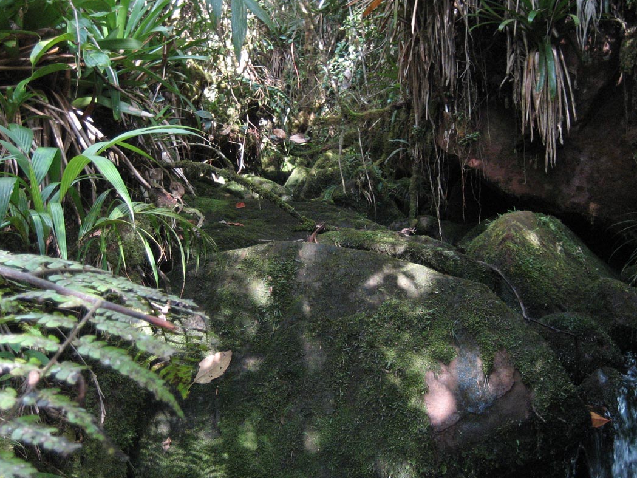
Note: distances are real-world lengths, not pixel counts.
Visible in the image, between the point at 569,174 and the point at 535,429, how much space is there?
2478mm

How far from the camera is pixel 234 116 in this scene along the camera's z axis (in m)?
5.14

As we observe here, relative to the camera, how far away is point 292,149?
559 cm

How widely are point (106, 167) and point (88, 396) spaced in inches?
35.8

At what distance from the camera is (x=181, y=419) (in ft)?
7.05

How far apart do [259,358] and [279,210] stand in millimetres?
1647

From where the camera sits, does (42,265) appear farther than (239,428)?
No

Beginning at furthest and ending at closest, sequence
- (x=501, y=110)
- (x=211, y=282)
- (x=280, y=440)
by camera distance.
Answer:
(x=501, y=110), (x=211, y=282), (x=280, y=440)

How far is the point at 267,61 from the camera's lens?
5876mm

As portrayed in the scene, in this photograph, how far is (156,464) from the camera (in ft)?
6.72

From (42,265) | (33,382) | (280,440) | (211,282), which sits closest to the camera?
(33,382)

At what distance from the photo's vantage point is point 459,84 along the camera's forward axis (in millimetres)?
3986

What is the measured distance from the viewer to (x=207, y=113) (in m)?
4.40

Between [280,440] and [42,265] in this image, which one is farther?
[280,440]

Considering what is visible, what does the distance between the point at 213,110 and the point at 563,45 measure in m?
2.91

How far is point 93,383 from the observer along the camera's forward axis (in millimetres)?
2081

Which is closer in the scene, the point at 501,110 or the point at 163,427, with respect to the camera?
the point at 163,427

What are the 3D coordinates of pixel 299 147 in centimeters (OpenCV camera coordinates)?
(-20, -94, 560)

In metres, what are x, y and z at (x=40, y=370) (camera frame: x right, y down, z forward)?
(-0.42, 0.20, 0.80)

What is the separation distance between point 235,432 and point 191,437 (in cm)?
17

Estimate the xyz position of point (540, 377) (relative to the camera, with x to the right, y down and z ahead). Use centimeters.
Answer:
(87, 54, 216)

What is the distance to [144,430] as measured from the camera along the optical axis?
212 centimetres

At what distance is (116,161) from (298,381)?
1534 mm
